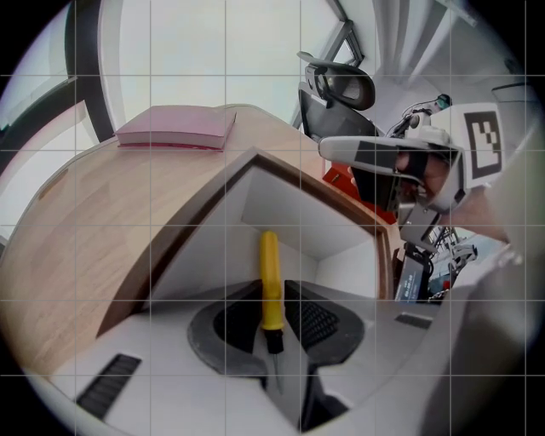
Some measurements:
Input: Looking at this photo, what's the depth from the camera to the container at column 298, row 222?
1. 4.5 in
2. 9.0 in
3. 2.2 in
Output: 1
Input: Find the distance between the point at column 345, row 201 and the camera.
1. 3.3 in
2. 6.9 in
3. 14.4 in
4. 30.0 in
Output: 1
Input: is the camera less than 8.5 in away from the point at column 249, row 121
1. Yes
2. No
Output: 2
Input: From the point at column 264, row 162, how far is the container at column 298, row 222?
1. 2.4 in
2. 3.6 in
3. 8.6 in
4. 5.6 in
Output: 1
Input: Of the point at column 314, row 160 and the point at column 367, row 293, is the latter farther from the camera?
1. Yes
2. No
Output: 2
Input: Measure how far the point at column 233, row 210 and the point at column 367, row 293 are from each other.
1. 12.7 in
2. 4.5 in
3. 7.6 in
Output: 2
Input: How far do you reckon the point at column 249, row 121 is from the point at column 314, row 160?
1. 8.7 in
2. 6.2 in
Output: 1
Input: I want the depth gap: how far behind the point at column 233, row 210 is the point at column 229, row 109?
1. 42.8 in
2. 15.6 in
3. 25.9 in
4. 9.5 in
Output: 4
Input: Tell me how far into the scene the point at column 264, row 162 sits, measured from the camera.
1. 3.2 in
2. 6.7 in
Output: 1
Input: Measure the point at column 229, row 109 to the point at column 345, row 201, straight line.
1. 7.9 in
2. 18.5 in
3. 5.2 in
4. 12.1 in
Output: 2
